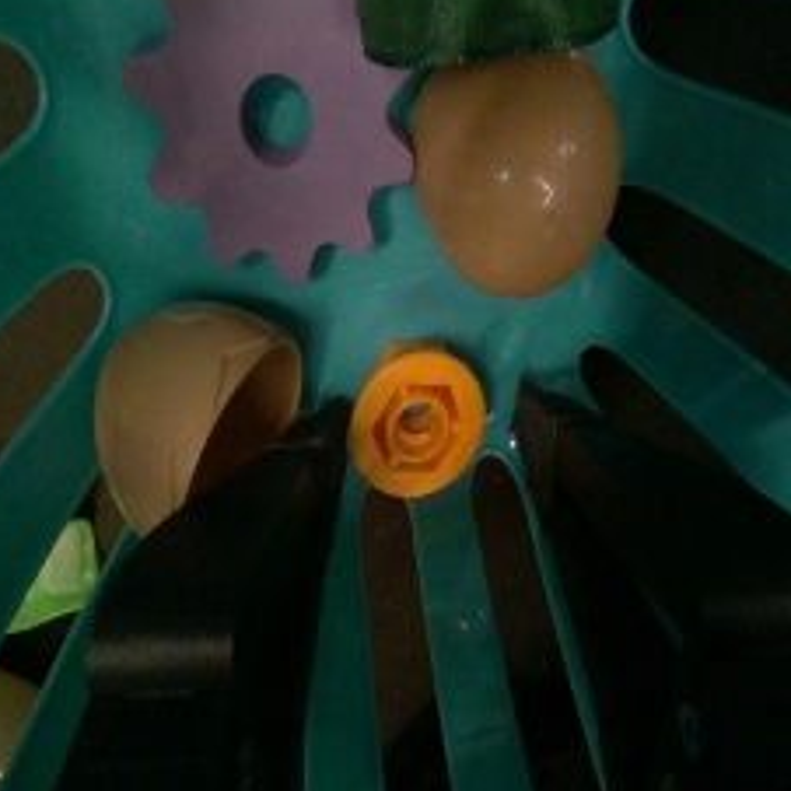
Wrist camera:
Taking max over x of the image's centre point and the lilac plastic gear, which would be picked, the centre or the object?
the centre
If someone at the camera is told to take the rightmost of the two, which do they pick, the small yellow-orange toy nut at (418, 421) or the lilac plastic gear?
the small yellow-orange toy nut
